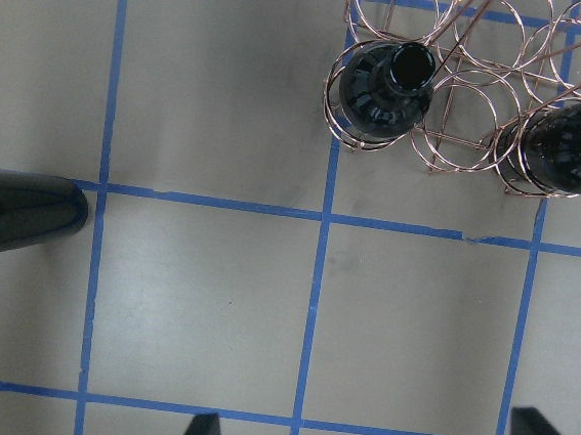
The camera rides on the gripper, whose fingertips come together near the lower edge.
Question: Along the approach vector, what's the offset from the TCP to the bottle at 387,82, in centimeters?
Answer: 12.6

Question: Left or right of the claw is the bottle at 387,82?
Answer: right

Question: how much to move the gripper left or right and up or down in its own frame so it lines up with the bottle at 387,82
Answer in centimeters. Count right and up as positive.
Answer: (2.3, 14.2)

